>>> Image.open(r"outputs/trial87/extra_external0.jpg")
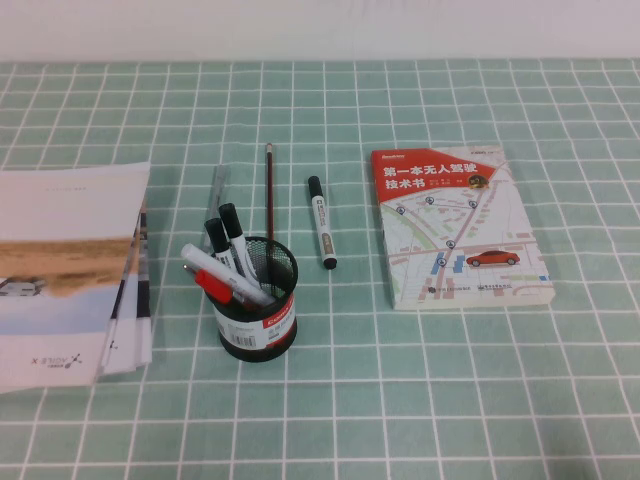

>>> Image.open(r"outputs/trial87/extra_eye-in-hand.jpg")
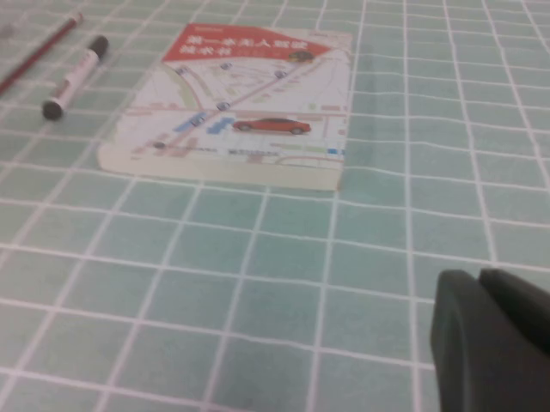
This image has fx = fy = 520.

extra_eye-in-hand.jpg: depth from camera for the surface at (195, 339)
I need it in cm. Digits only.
26.8

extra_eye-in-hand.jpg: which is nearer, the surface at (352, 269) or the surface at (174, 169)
surface at (352, 269)

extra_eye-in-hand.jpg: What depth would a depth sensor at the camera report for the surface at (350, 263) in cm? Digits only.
30.2

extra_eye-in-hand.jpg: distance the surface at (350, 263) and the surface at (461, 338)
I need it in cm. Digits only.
20.9

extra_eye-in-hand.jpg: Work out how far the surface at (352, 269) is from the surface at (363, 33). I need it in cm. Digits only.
34.4

